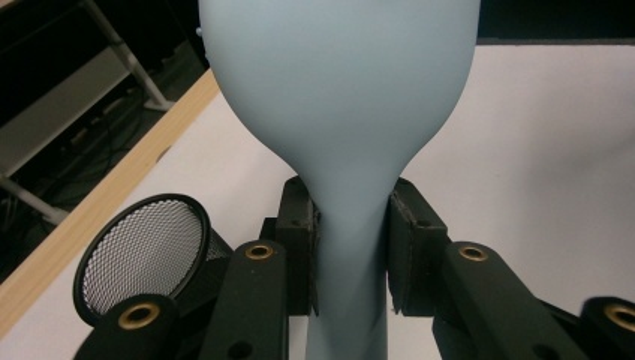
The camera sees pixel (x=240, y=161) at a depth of 15 in.
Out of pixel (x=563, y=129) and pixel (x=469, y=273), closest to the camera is pixel (x=469, y=273).
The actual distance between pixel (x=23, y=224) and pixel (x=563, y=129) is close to 78 in.
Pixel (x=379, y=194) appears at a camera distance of 3 in.
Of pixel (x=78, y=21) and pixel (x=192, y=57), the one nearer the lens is pixel (x=78, y=21).
